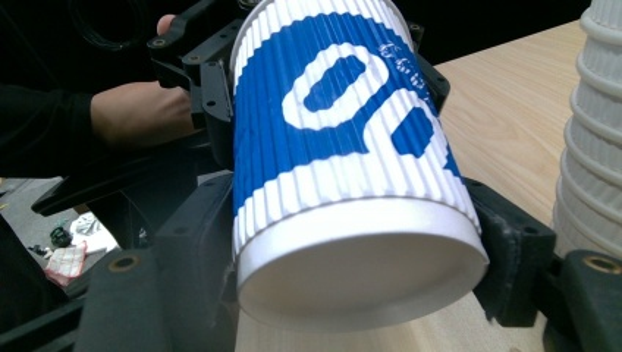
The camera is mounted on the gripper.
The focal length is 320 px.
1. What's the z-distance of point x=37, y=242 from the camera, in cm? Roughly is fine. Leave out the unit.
149
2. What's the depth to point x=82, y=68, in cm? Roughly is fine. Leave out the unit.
121
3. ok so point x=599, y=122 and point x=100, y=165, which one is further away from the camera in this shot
point x=100, y=165
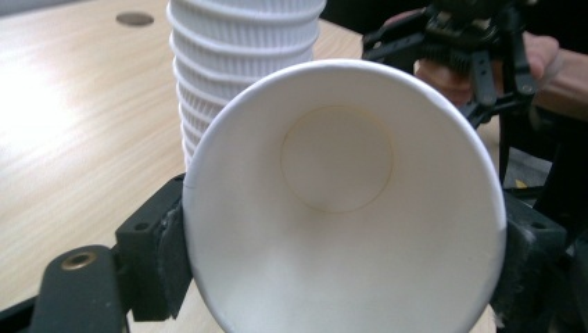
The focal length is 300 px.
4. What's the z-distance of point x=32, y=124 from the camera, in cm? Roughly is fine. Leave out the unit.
26
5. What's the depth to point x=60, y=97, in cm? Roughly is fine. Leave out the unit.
29
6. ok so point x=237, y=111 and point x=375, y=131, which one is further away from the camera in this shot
point x=375, y=131
